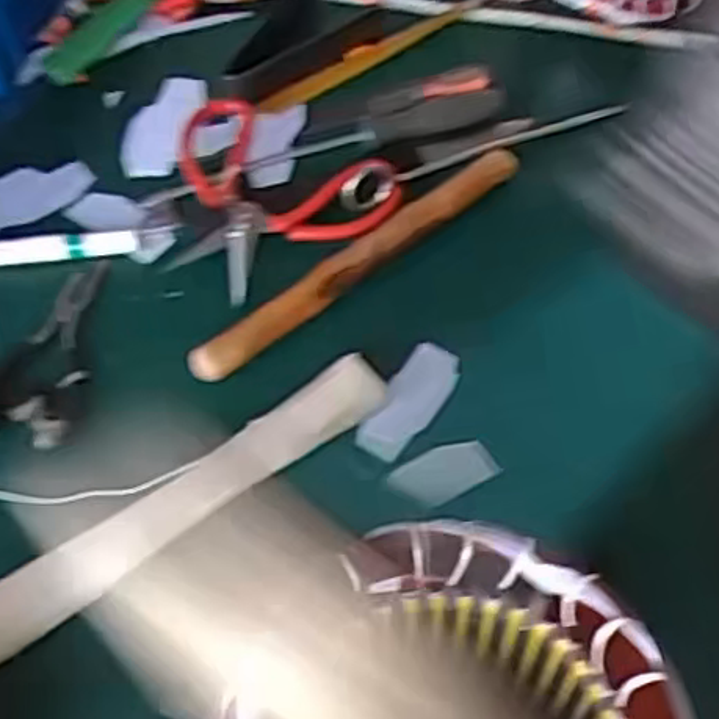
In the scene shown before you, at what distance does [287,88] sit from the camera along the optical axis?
0.665 metres

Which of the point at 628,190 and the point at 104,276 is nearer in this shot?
the point at 628,190

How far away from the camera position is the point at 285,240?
581 millimetres

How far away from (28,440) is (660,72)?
48.4 centimetres

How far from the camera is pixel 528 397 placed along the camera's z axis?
21.26 inches

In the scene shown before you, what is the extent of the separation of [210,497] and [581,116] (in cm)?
37.4

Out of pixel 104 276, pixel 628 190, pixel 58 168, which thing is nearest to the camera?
pixel 628 190

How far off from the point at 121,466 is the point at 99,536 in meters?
0.047

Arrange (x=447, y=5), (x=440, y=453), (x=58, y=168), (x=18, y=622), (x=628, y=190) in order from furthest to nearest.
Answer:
(x=447, y=5) → (x=58, y=168) → (x=440, y=453) → (x=18, y=622) → (x=628, y=190)

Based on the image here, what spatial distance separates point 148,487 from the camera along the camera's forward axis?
1.574ft

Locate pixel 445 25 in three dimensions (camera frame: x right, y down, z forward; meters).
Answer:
(0.065, -0.249, 0.714)

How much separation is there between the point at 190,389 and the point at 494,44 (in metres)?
0.360

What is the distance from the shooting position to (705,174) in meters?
0.243

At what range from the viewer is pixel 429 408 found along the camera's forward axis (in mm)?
528

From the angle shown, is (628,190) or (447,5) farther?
(447,5)

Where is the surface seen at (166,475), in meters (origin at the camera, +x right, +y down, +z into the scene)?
(-0.098, 0.059, 0.485)

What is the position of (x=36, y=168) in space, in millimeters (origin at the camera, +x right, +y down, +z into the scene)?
(-208, -123, 634)

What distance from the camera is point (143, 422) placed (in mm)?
509

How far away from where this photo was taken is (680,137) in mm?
240

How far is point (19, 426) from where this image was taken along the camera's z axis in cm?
51.8

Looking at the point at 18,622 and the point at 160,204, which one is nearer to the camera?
the point at 18,622

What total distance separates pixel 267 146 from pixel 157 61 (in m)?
0.117

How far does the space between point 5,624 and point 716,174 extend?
1.206 feet
